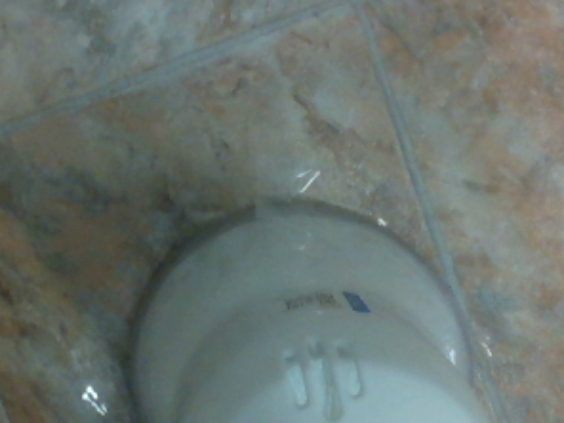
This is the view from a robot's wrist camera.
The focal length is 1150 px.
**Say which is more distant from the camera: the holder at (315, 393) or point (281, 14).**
point (281, 14)

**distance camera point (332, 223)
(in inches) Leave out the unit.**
17.9

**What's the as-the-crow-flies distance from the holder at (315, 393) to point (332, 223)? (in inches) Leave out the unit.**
5.9

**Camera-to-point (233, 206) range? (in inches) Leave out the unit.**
18.3

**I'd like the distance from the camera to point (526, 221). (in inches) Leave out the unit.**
18.6

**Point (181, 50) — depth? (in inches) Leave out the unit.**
17.9

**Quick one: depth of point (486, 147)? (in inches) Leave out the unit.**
18.4

